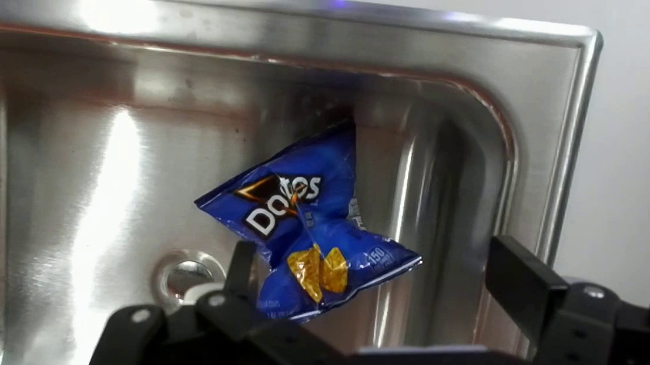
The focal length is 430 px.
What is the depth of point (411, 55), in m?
0.233
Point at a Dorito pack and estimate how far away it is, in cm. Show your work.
Pixel: (317, 235)
Edge pixels: (271, 158), (345, 302)
Apparent size = √((345 − 271)² + (302 − 158)²) = 162 px
Real size ≈ 11.8 cm
Depth = focal length × real size / apparent size = 430 × 11.8 / 162 = 31.3 cm
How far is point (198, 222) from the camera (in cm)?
36.8
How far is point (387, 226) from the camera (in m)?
0.348
